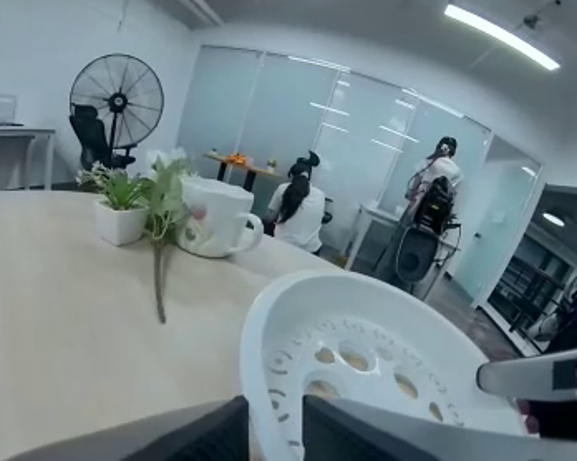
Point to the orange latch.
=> Not in view
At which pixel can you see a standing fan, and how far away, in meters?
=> (116, 105), 1.78 meters
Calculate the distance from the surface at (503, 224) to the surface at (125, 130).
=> 4.90 meters
